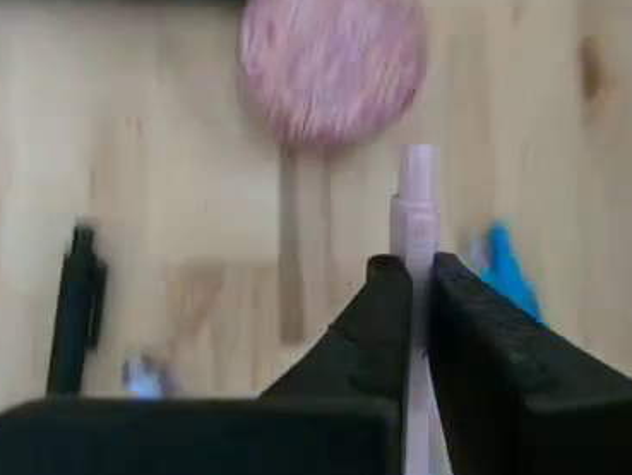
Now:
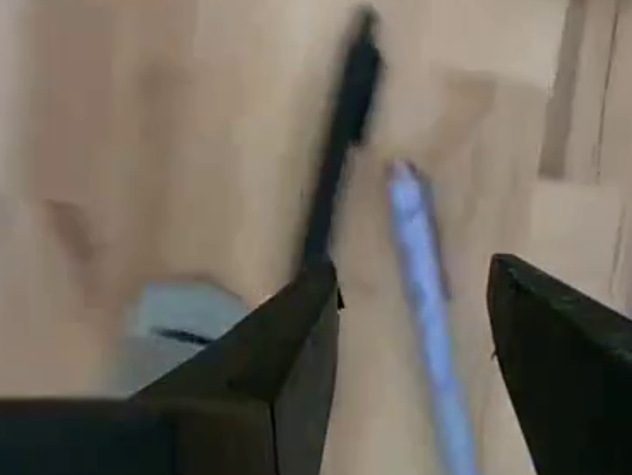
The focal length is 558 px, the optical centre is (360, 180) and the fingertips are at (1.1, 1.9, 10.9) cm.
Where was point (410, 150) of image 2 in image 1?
[147, 342]
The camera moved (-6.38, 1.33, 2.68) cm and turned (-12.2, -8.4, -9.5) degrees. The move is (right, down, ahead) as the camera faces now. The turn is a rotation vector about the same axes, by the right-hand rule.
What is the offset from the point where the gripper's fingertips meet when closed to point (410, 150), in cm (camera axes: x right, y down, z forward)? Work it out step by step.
In image 1: (147, 342)
Lens distortion: small
Corrected for the turn = (147, 342) rotated by (12.2, 8.4, 9.5) degrees = (229, 187)
Shift in x = 229 − 410 = -181 px
Pixels from centre = 229 − 360 = -131 px
Depth = (focal length × move right − pixels from centre × move ahead) / shift = (558 × (-6.38) − (-131) × 2.68) / (-181) = (-3560.04 − (-351.08)) / (-181) = -3208.96 / (-181) = 17.7 cm
Right of the camera = (x − centre x) × depth / focal length = (410 − 360) × 17.7 / 558 = 1.6 cm
Down from the camera = (y − centre y) × depth / focal length = (150 − 180) × 17.7 / 558 = -1.0 cm
From the fingertips = (right, down, depth) − fingertips = (1.6, -1.0, 17.7) − (1.1, 1.9, 10.9) = (0.5, -2.9, 6.8) cm
If I closed now, would that point be between the fingertips? no
